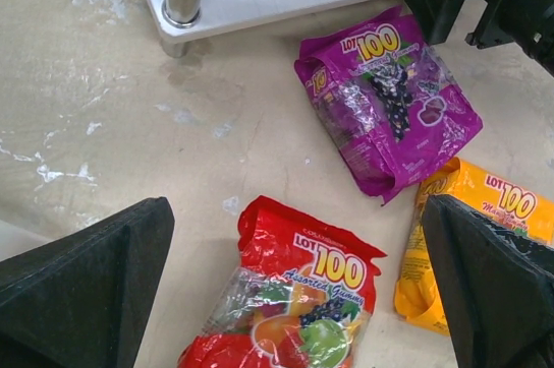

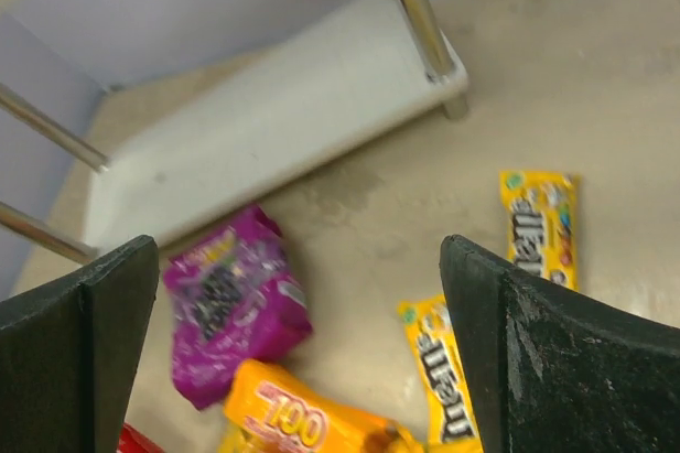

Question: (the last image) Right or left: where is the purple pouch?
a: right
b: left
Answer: b: left

